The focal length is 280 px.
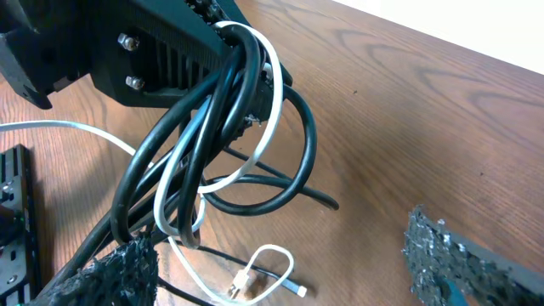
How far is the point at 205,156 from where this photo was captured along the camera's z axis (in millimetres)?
100

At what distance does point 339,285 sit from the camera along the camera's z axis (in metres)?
0.29

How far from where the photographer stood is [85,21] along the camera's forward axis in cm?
10.2

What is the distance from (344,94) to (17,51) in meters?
0.43

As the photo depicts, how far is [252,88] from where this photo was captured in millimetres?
102

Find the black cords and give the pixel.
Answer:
[303, 172]

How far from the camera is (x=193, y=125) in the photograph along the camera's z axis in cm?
10.2

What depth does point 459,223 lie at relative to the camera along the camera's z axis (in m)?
0.30

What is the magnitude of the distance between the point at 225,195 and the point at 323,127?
18.0cm

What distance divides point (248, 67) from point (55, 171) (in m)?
0.52

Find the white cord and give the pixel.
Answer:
(160, 204)

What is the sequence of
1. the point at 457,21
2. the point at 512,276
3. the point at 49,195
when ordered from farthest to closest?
1. the point at 457,21
2. the point at 49,195
3. the point at 512,276

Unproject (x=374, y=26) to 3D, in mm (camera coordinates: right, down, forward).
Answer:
(219, -259, 570)

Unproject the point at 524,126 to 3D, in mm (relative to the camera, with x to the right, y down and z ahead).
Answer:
(339, -34, 363)

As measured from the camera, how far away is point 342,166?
1.235 ft

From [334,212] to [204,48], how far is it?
0.28 meters

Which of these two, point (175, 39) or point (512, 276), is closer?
point (512, 276)

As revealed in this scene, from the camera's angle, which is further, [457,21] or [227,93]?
[457,21]

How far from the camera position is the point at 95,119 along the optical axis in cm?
54.4
